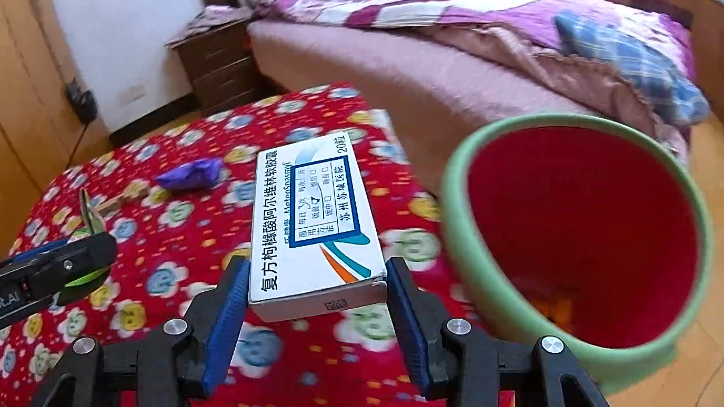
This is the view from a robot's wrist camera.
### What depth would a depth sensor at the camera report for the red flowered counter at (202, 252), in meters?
approximately 0.249 m

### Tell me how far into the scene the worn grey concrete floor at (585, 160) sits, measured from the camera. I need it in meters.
I don't see any worn grey concrete floor in this image.

